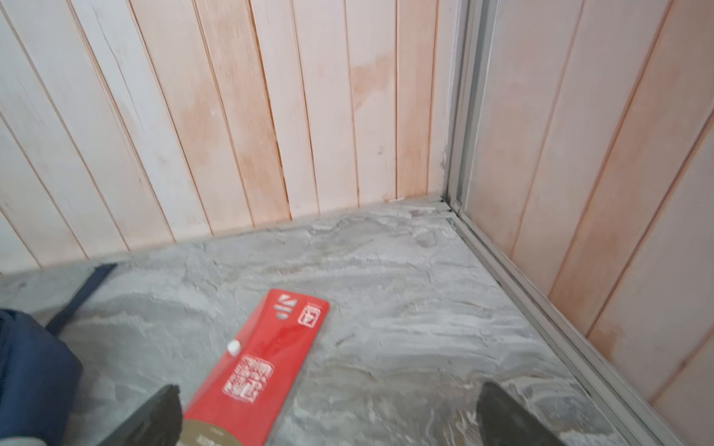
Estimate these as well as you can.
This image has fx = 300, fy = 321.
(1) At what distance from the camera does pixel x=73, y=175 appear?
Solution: 41.1 centimeters.
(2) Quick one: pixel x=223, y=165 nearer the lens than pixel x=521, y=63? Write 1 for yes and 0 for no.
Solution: 0
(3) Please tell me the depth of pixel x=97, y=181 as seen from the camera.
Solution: 42.2 centimeters.
